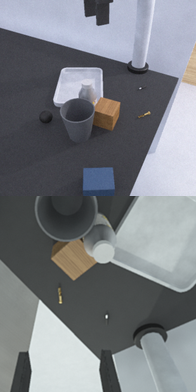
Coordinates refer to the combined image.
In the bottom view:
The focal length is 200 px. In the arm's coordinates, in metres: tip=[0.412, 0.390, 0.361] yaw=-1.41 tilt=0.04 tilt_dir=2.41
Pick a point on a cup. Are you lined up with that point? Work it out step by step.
Cup: at (66, 208)
Going straight down, the gripper lands at: (68, 228)
Error right in the image: about -0.004 m
Error up in the image: about 0.039 m
Image right, in the arm's axes = (cos(yaw), sin(yaw)) = (cos(-1.41), sin(-1.41)) = (0.160, -0.987)
Image up, in the arm's axes = (-sin(yaw), cos(yaw)) = (0.987, 0.160)
Move = error right * image right + error up * image up = -0.004 * (0.160, -0.987) + 0.039 * (0.987, 0.160) = (0.038, 0.010) m
Goal = tip + move = (0.412, 0.390) + (0.038, 0.010) = (0.450, 0.400) m
Distance to move = sqrt(0.038^2 + 0.010^2) = 0.039 m
Lined up (within 0.02 m)? 0.039 >= 0.02, so no
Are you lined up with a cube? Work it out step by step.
Cube: at (72, 257)
Going straight down, the gripper lands at: (68, 228)
Error right in the image: about 0.009 m
Error up in the image: about -0.034 m
Image right, in the arm's axes = (cos(yaw), sin(yaw)) = (cos(-1.41), sin(-1.41)) = (0.160, -0.987)
Image up, in the arm's axes = (-sin(yaw), cos(yaw)) = (0.987, 0.160)
Move = error right * image right + error up * image up = 0.009 * (0.160, -0.987) + (-0.034) * (0.987, 0.160) = (-0.032, -0.014) m
Goal = tip + move = (0.412, 0.390) + (-0.032, -0.014) = (0.380, 0.376) m
Distance to move = sqrt((-0.032)^2 + (-0.014)^2) = 0.035 m
Lined up (within 0.02 m)? 0.035 >= 0.02, so no
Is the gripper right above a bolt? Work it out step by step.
Bolt: at (59, 295)
Going straight down, the gripper lands at: (68, 228)
Error right in the image: about -0.021 m
Error up in the image: about -0.158 m
Image right, in the arm's axes = (cos(yaw), sin(yaw)) = (cos(-1.41), sin(-1.41)) = (0.160, -0.987)
Image up, in the arm's axes = (-sin(yaw), cos(yaw)) = (0.987, 0.160)
Move = error right * image right + error up * image up = -0.021 * (0.160, -0.987) + (-0.158) * (0.987, 0.160) = (-0.159, -0.005) m
Goal = tip + move = (0.412, 0.390) + (-0.159, -0.005) = (0.253, 0.385) m
Distance to move = sqrt((-0.159)^2 + (-0.005)^2) = 0.159 m
Lined up (within 0.02 m)? 0.159 >= 0.02, so no
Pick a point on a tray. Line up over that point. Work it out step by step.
Tray: at (172, 234)
Going straight down, the gripper lands at: (68, 228)
Error right in the image: about 0.211 m
Error up in the image: about -0.012 m
Image right, in the arm's axes = (cos(yaw), sin(yaw)) = (cos(-1.41), sin(-1.41)) = (0.160, -0.987)
Image up, in the arm's axes = (-sin(yaw), cos(yaw)) = (0.987, 0.160)
Move = error right * image right + error up * image up = 0.211 * (0.160, -0.987) + (-0.012) * (0.987, 0.160) = (0.022, -0.210) m
Goal = tip + move = (0.412, 0.390) + (0.022, -0.210) = (0.434, 0.180) m
Distance to move = sqrt(0.022^2 + (-0.210)^2) = 0.211 m
Lined up before moving (within 0.02 m)? 0.211 >= 0.02, so no
